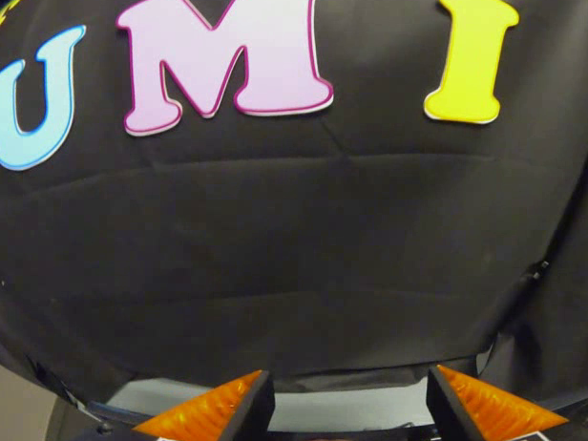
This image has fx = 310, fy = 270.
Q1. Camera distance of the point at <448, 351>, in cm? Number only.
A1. 87.2

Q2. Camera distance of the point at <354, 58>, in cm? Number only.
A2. 44.6

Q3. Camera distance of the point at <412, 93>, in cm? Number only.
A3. 47.6

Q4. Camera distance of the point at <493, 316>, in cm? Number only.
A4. 77.6

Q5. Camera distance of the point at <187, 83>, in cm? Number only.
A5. 46.8

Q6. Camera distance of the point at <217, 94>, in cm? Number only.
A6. 48.3

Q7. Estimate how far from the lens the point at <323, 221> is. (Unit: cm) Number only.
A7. 61.7

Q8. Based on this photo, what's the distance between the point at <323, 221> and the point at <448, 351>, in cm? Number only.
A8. 72.2

